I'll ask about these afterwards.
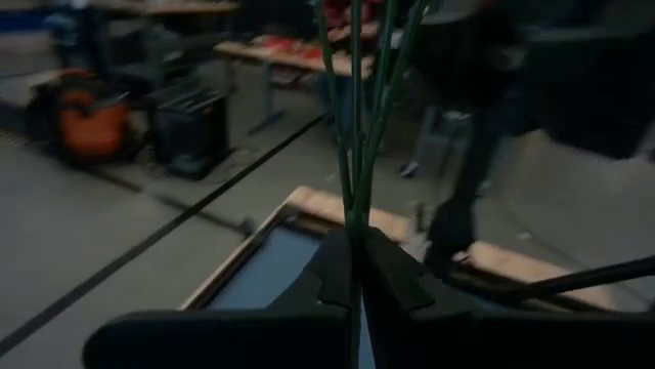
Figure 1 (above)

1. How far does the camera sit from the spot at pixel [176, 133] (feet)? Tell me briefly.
Estimated at 7.7 feet.
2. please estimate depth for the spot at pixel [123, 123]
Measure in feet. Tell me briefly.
Around 8.4 feet.
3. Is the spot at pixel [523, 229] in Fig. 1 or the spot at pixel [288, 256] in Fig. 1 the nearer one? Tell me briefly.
The spot at pixel [288, 256] in Fig. 1, it seems.
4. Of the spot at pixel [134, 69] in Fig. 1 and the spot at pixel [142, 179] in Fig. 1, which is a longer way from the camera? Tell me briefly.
Farther: the spot at pixel [134, 69] in Fig. 1
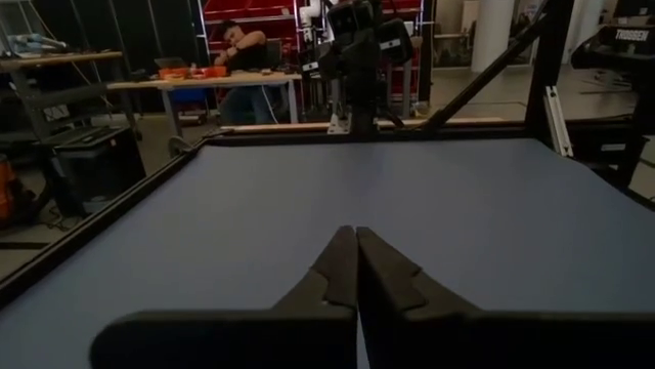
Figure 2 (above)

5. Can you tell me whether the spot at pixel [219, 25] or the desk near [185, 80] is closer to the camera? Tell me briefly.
The desk near [185, 80].
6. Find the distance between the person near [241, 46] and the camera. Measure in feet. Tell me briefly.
Roughly 10.3 feet from the viewpoint.
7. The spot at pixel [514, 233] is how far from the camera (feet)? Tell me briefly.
Looks like 1.3 feet.
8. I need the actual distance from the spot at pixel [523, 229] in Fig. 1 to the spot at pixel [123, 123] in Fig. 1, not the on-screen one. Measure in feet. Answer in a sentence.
It's about 10.3 feet.
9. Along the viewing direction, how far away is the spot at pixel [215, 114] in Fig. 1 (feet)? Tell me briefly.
Roughly 8.1 feet.
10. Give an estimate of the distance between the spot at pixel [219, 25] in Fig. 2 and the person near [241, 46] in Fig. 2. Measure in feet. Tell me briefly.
About 4.3 feet, straight-line.
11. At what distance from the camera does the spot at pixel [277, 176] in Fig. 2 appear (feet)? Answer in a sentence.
Its depth is about 1.9 feet.
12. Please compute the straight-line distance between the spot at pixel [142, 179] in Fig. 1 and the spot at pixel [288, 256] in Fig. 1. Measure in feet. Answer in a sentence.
They're about 7.1 feet apart.
